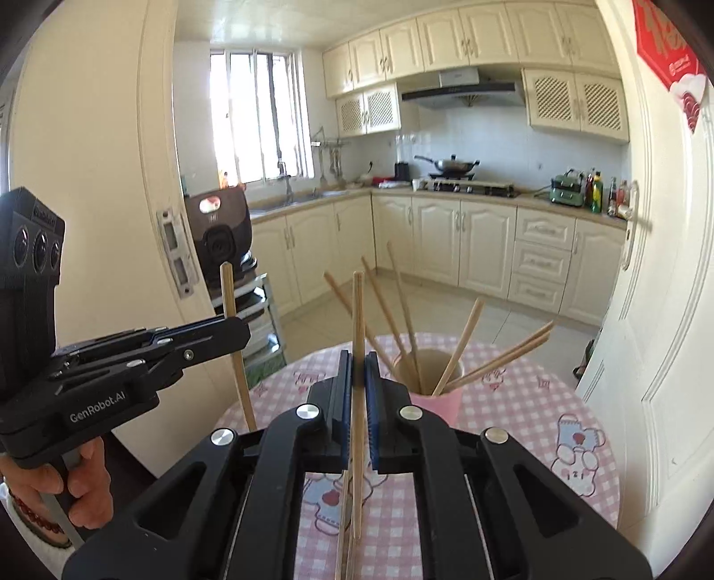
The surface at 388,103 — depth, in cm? About 196.1 centimetres.
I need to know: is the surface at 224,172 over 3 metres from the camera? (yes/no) No.
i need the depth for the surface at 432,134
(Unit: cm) About 210.7 centimetres.
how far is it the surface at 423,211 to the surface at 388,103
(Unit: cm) About 104.6 centimetres.
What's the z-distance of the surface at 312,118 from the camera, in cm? About 222.5 centimetres.
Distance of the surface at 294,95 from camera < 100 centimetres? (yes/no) No.
